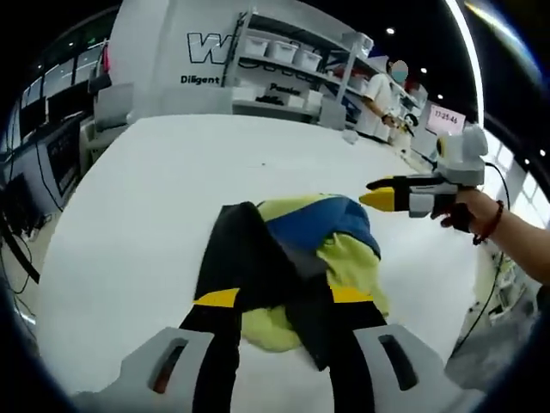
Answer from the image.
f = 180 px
- How long would a straight line from the person located at <381, 90> to the white table located at <172, 189> be? Answer in a sentence.
- The distance separating the person located at <381, 90> and the white table located at <172, 189> is roughly 1688 millimeters.
- Where along the depth axis is the white table located at <172, 189>, counting from the camera? Answer in a sentence.
- The camera is separated from the white table located at <172, 189> by 296 millimeters.
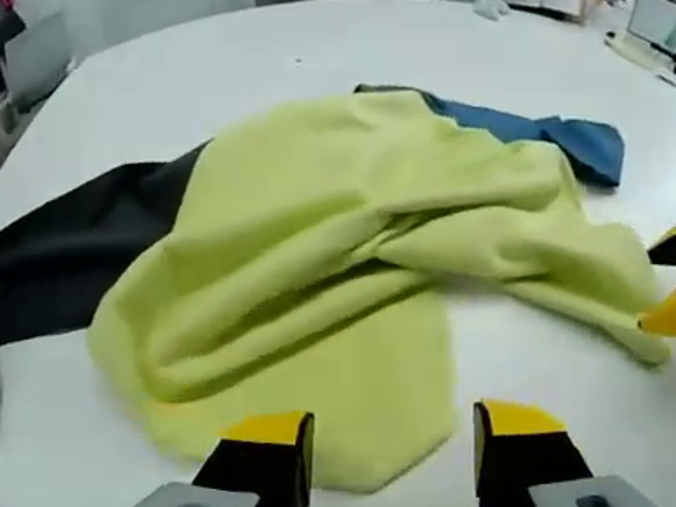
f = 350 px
- How long would a straight line from the surface at <514, 13> to the white worktop located at <260, 56> be? Answer in a sentence.
- The distance separating the surface at <514, 13> and the white worktop located at <260, 56> is roughly 1073 millimeters.
- Where along the depth axis is the white worktop located at <260, 56>, counting from the camera? Answer in a sentence.
- The camera is separated from the white worktop located at <260, 56> by 449 millimeters.
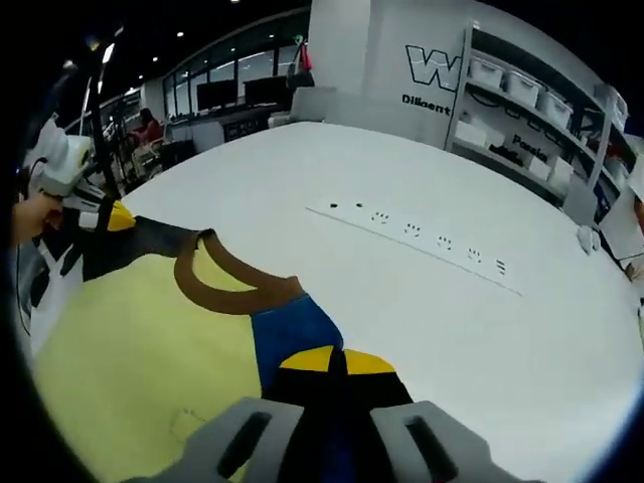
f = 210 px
- How long would a straight line from the blue shoulder located at <292, 327> to the surface at <225, 113> be? Answer in a sentence.
- The distance separating the blue shoulder located at <292, 327> and the surface at <225, 113> is roughly 2287 millimeters.
- Where along the depth axis is the blue shoulder located at <292, 327>, counting from the camera? Answer in a sentence.
- The camera is separated from the blue shoulder located at <292, 327> by 131 millimeters.
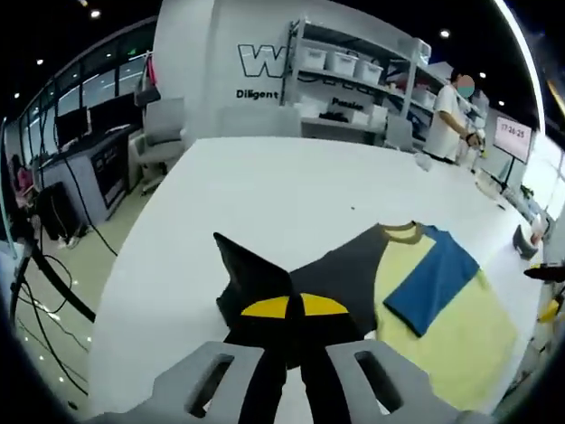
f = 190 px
- How long would a straight line from the surface at <400, 109> to the dark grey sleeve located at <330, 274> be? Answer in a sentence.
- The distance separating the surface at <400, 109> and the dark grey sleeve located at <330, 274> is roughly 3288 millimeters.
- Where along the depth axis is the dark grey sleeve located at <330, 274>, counting from the camera? Answer in a sentence.
- The camera is separated from the dark grey sleeve located at <330, 274> by 268 millimeters.
